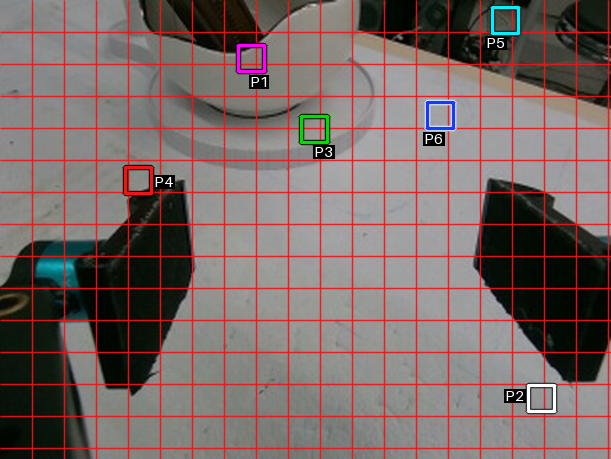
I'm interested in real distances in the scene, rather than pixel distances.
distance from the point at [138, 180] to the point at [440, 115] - 8.7 inches.
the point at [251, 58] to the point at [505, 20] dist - 95.3 inches.
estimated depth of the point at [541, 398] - 6.7 inches.
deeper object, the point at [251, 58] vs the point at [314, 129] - The point at [314, 129].
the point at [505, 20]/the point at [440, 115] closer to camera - The point at [440, 115].
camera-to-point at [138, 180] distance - 9.9 inches.
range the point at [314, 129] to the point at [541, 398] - 7.6 inches.
